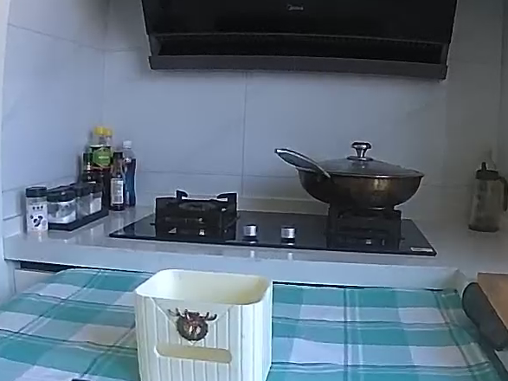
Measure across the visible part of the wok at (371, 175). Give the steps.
Actual size ≈ 30.1 cm
Opposite edges: (299, 175), (422, 175)
Size in pixels = 422 − 299 = 123 px
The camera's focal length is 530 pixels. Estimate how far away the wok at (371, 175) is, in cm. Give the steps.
Depth = focal length × actual size / size in pixels = 530 × 30.1 / 123 = 129.7 cm
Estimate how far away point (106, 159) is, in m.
1.49
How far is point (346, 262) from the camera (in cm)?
108.7
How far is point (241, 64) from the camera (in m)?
1.50
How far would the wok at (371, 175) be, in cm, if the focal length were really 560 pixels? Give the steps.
Depth = focal length × actual size / size in pixels = 560 × 30.1 / 123 = 137.0 cm
